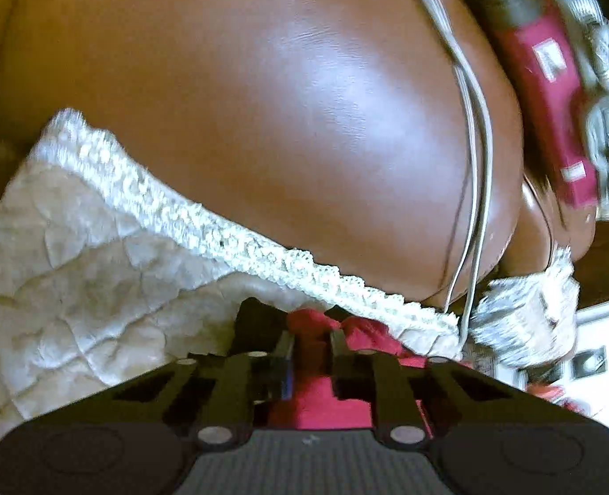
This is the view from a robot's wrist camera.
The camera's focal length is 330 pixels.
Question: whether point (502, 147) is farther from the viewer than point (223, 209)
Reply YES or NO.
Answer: YES

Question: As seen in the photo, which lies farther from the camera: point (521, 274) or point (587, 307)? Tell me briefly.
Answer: Looking at point (521, 274) and point (587, 307), the one further back is point (587, 307).

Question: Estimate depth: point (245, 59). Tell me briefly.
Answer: Measured from the camera, point (245, 59) is 144mm away.

